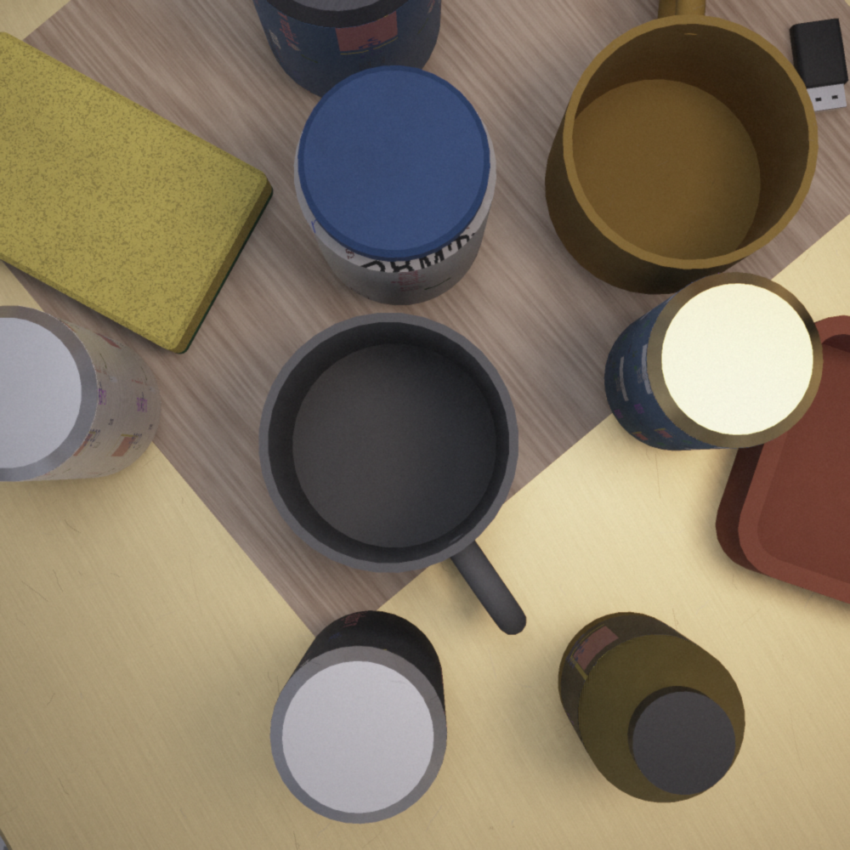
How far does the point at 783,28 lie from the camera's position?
2.154 ft

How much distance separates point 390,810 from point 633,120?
0.279 metres

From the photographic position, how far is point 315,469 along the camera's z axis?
649 millimetres

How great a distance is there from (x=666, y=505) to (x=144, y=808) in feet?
0.740

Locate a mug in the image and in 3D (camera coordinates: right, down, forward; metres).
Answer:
(393,450), at (-0.012, 0.010, 0.649)

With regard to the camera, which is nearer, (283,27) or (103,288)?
(283,27)

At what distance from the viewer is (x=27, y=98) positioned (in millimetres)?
626

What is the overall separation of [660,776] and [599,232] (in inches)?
6.98

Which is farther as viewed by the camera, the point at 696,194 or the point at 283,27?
the point at 696,194

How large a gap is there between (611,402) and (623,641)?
4.14 inches

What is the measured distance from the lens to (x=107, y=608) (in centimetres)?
65.2

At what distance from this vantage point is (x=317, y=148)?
1.695ft

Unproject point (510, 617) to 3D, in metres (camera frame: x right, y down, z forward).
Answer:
(0.028, 0.063, 0.568)

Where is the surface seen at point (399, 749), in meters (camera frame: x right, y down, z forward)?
(-0.008, 0.096, 0.517)

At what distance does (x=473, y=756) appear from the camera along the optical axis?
0.651m

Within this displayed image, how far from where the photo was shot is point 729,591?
0.652 m

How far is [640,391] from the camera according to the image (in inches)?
21.64

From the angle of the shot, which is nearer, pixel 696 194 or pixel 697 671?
pixel 697 671
